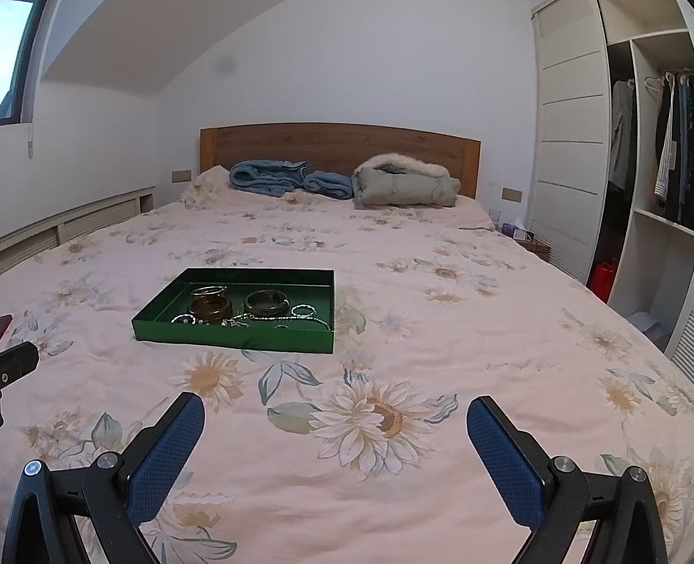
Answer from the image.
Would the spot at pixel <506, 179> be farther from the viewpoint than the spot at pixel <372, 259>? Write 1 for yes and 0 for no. 1
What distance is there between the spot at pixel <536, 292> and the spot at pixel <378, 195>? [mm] around 953 millimetres
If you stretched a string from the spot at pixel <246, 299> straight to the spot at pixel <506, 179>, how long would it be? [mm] around 2055 millimetres
